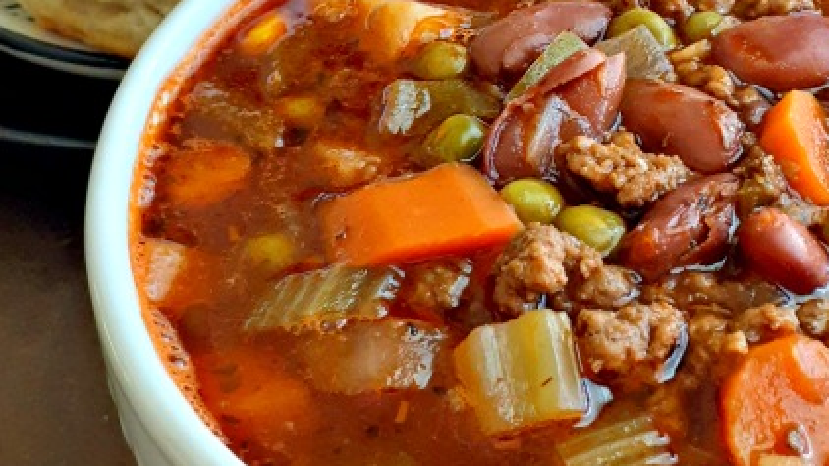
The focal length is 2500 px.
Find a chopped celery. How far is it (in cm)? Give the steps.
Pixel: (325, 299)
Edges: (244, 323), (401, 278)
Size in pixels = sqrt((401 - 244)**2 + (323 - 278)**2) = 163 px
Actual size ~ 2.2 cm
Distance = focal length * actual size / size in pixels = 2500 * 2.2 / 163 = 33.7 cm
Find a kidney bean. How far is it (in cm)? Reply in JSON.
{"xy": [788, 50], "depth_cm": 37.6}
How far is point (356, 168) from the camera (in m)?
0.36
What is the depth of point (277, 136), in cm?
36.9
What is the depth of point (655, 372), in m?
0.33
